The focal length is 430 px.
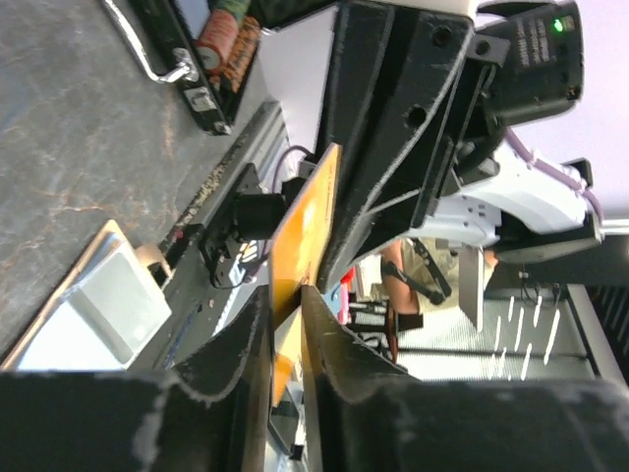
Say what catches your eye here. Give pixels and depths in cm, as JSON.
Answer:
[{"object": "card", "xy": [304, 232], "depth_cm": 13.2}]

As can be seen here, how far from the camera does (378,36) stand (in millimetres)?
182

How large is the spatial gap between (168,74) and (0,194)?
20.9 centimetres

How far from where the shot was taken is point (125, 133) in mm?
367

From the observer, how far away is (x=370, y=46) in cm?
18.3

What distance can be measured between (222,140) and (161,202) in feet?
0.554

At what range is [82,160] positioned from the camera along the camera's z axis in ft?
1.038

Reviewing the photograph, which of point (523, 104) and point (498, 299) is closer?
point (523, 104)

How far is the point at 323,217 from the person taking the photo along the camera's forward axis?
149 millimetres

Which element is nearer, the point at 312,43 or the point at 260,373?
the point at 260,373

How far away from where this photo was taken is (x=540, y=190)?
16.25 inches

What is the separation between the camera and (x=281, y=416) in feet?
2.377

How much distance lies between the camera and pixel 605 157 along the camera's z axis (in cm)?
75.6

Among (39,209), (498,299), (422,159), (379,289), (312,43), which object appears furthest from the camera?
(498,299)

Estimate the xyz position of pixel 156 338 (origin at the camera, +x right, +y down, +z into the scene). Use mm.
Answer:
(-152, 99, 400)

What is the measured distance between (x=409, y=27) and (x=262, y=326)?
0.145 m

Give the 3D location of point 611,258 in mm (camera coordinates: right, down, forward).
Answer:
(655, 49, 968)

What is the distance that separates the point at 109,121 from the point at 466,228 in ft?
1.302
